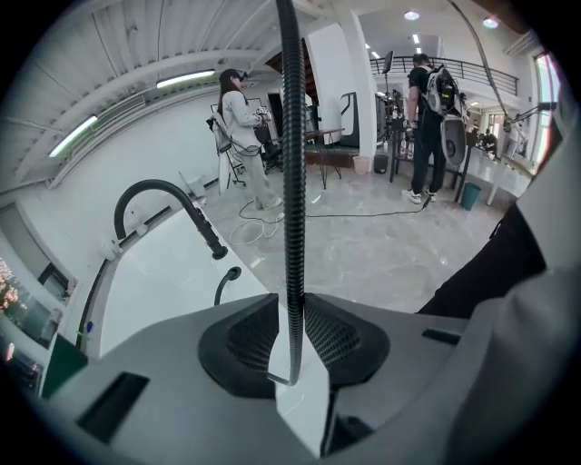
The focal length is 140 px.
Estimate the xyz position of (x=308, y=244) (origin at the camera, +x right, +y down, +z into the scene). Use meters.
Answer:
(0.154, 0.132, 1.138)

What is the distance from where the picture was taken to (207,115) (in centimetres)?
277.2

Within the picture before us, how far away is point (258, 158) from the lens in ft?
4.396

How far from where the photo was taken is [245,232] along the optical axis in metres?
1.472

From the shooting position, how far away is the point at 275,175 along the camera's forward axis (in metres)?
2.701

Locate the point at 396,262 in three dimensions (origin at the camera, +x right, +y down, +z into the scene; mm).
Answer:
(756, 241, 818)

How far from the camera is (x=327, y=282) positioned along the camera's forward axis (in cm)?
85.0

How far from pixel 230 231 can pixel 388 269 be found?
1.605 metres

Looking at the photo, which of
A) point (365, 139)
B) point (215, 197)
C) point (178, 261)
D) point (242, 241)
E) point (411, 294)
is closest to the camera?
point (411, 294)

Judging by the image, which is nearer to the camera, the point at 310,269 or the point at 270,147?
the point at 310,269

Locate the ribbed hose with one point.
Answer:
(291, 163)

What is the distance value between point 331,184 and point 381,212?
87.6 cm

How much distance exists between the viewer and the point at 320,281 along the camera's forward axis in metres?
0.867

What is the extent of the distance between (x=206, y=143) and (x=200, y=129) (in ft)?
1.464

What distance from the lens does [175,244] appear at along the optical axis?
2.767ft

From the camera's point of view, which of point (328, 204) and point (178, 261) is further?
point (328, 204)

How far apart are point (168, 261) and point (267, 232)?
911 mm

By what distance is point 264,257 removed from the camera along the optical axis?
3.732ft
